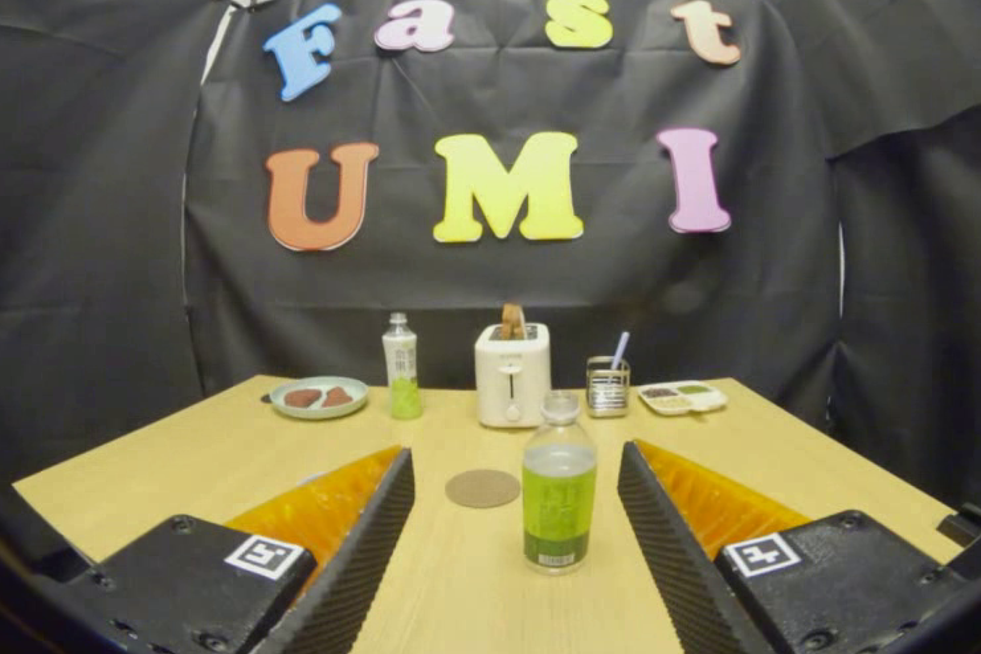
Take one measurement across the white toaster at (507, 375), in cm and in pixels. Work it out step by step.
Real size ~ 12.1 cm
Opposite edges: (475, 375), (550, 375)
Size in pixels = 550 - 475 = 75 px
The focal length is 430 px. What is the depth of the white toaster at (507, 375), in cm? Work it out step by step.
Distance from the camera = focal length * real size / size in pixels = 430 * 12.1 / 75 = 69.4 cm
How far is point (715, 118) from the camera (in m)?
0.97
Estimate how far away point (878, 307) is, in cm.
78.2
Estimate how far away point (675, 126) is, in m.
0.98
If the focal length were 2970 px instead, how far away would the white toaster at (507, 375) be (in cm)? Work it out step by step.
Distance from the camera = focal length * real size / size in pixels = 2970 * 12.1 / 75 = 479.2 cm
